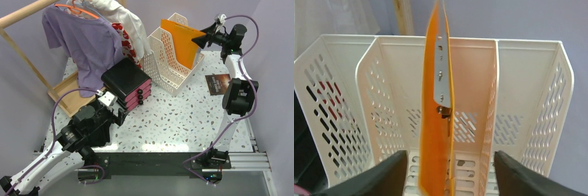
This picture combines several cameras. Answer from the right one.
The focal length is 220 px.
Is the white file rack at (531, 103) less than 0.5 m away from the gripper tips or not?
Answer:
Yes
